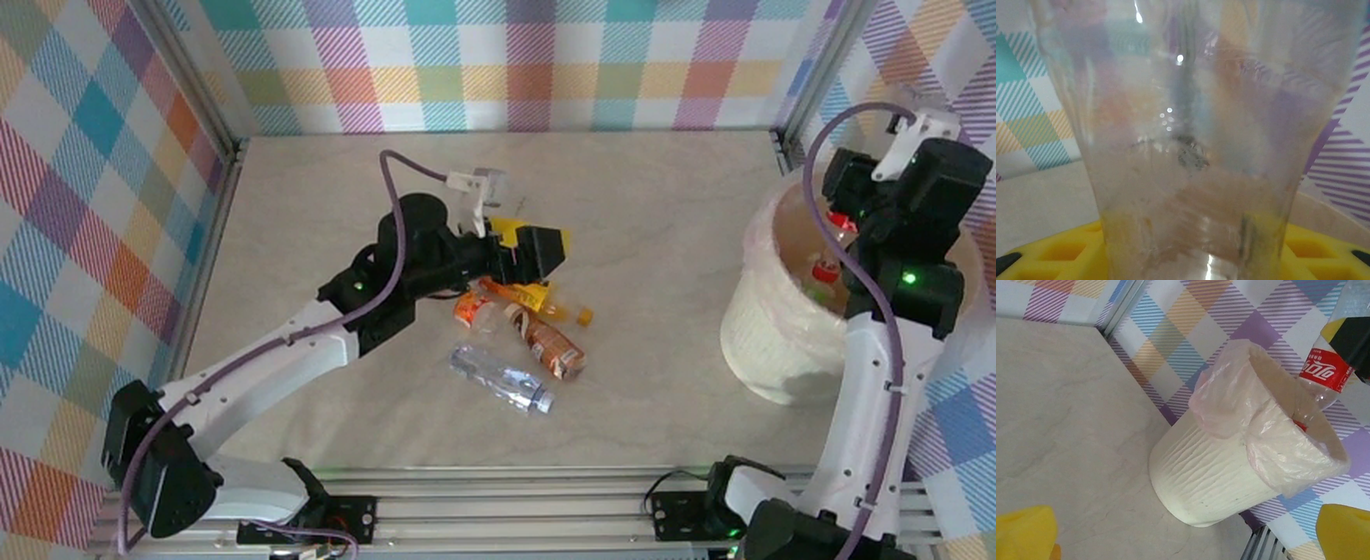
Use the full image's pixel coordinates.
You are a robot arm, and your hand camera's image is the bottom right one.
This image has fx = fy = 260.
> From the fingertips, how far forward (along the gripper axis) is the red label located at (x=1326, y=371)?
~27.8 centimetres
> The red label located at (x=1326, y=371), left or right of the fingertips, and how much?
Right 19.5 centimetres
